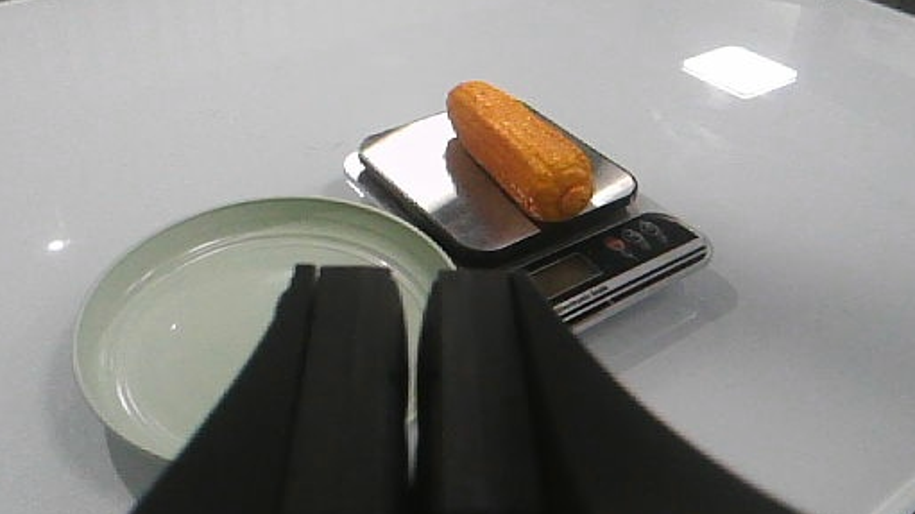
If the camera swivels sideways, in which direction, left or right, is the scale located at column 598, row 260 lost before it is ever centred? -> left
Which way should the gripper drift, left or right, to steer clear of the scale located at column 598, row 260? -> left
